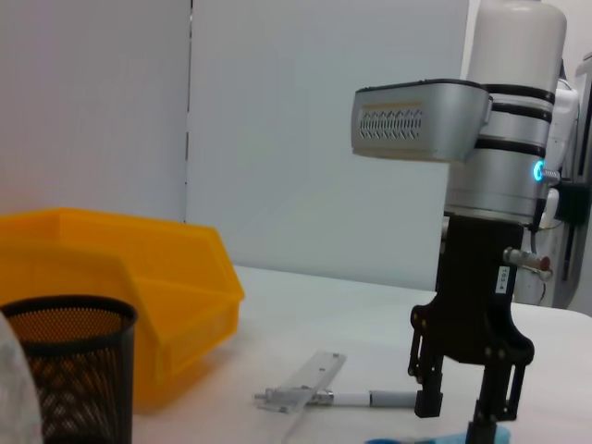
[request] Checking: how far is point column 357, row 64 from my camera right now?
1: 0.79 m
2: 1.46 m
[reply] 1
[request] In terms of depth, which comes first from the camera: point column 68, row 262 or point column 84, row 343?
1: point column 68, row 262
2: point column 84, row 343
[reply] 2
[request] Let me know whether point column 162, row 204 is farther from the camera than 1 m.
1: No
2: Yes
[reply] 1
